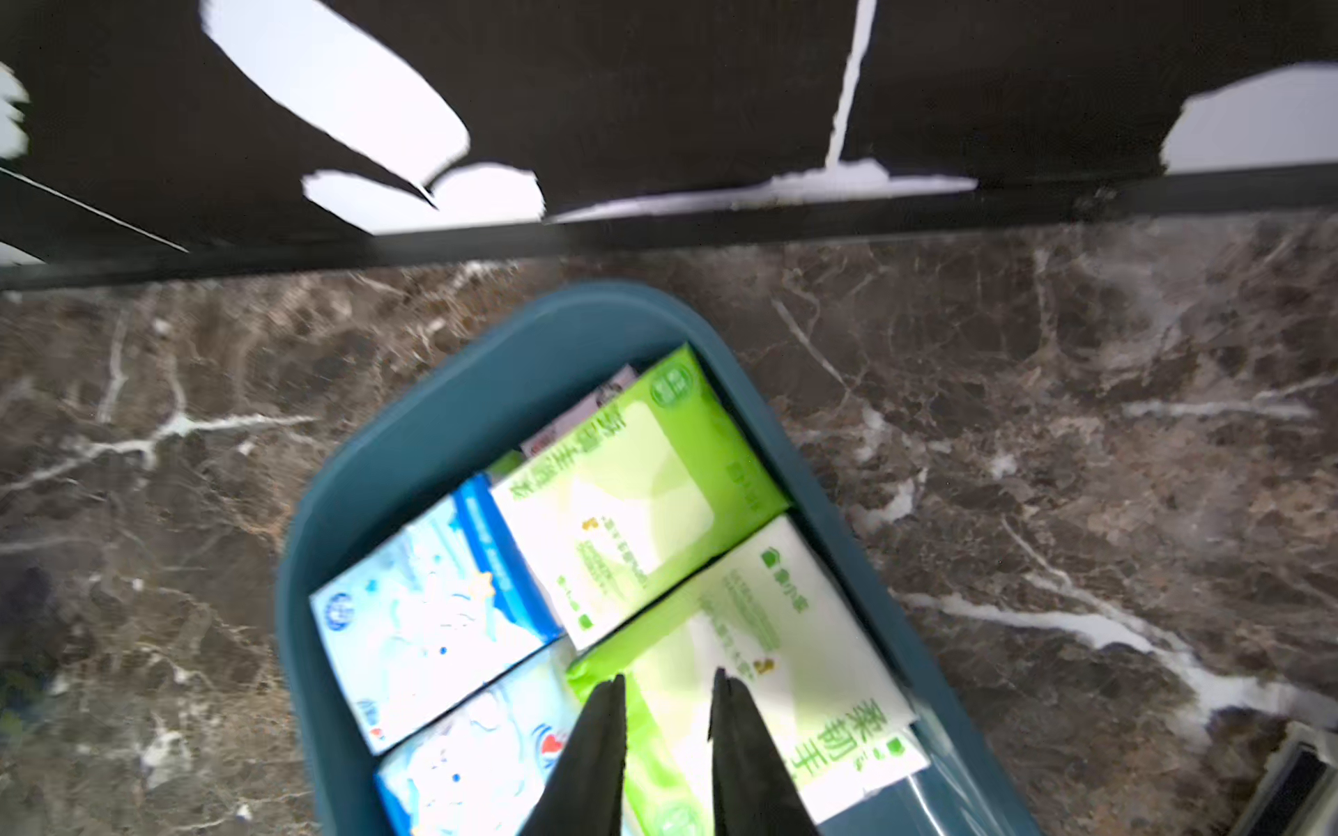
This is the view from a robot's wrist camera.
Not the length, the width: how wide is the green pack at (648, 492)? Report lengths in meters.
0.049
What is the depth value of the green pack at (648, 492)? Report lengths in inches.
5.0
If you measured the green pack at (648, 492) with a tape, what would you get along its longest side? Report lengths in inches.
2.7
